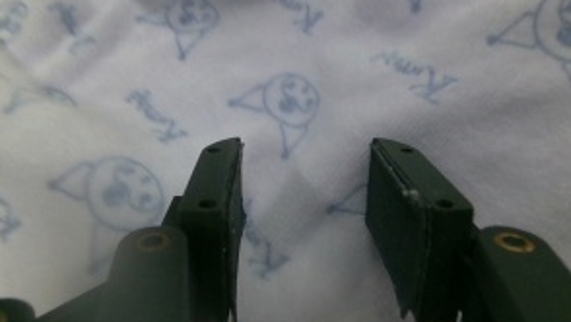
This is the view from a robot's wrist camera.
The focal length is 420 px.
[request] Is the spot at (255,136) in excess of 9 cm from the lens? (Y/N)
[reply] Y
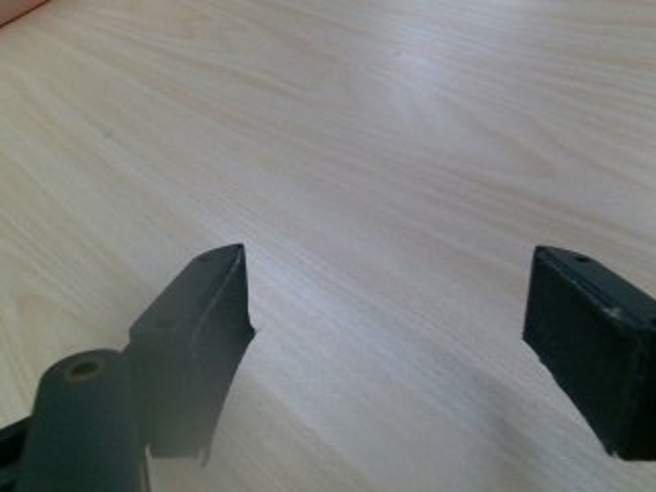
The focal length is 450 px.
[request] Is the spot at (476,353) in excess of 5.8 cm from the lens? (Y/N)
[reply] Y
